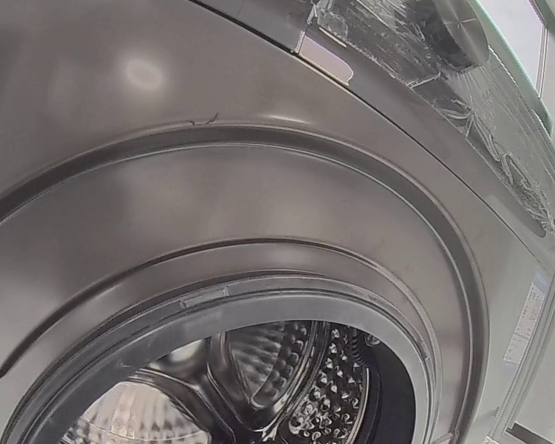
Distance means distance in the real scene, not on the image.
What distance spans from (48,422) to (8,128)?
0.414ft

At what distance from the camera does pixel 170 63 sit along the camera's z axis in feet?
0.427

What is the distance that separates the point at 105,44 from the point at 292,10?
8.2 cm

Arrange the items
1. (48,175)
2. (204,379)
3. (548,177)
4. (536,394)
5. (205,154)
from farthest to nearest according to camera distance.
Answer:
(536,394) → (204,379) → (548,177) → (205,154) → (48,175)

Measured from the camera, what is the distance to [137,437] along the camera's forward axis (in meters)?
0.392

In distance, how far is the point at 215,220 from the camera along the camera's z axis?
0.150 metres

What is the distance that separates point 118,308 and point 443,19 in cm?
22.8

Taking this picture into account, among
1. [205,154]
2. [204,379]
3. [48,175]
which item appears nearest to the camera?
[48,175]

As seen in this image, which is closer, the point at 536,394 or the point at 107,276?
the point at 107,276

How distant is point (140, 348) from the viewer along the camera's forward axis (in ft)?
0.434

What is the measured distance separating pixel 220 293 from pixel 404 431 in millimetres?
216

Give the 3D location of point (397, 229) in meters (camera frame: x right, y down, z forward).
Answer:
(0.073, 0.003, 0.199)

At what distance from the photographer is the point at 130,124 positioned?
127 millimetres

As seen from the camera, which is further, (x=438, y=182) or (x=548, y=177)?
(x=548, y=177)

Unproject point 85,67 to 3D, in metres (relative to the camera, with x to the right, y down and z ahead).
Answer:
(-0.072, -0.062, 0.116)

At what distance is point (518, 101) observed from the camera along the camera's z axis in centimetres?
24.4

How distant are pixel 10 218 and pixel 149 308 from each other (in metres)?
0.068

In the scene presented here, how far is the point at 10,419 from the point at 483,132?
320 millimetres

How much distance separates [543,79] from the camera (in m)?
1.788

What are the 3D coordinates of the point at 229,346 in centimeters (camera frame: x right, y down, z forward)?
(-7.1, 17.9, 45.9)

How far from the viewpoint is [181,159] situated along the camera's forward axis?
0.139m

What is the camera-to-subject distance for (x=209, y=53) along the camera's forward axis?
0.137 meters

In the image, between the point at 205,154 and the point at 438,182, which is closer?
the point at 205,154
